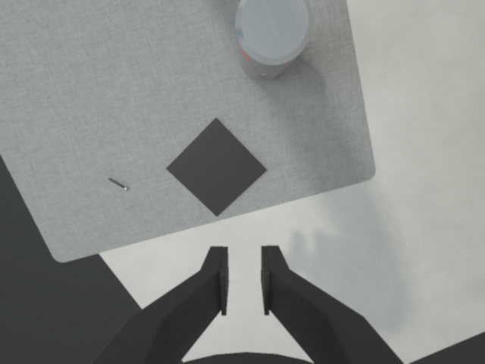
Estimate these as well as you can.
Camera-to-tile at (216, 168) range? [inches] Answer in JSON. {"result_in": 13.7}
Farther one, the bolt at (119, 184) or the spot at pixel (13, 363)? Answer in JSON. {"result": "spot at pixel (13, 363)"}
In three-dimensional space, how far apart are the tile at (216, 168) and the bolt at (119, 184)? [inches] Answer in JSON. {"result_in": 4.9}
